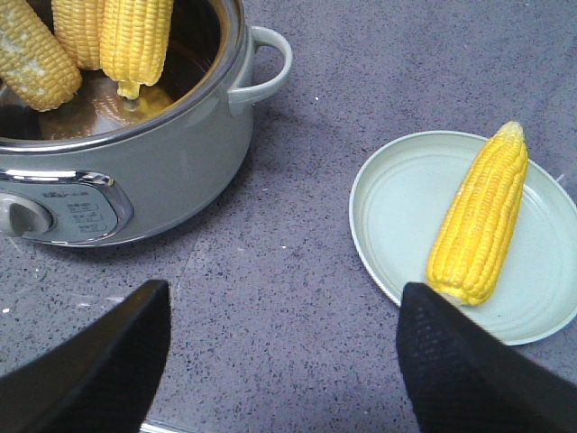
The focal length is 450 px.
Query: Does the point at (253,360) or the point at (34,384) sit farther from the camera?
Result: the point at (253,360)
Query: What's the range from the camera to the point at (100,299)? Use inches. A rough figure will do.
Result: 13 inches
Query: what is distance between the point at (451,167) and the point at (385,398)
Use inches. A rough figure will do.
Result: 8 inches
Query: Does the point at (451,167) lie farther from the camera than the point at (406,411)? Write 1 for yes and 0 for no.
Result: 1
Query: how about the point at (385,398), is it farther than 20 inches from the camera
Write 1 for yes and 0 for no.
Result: 0
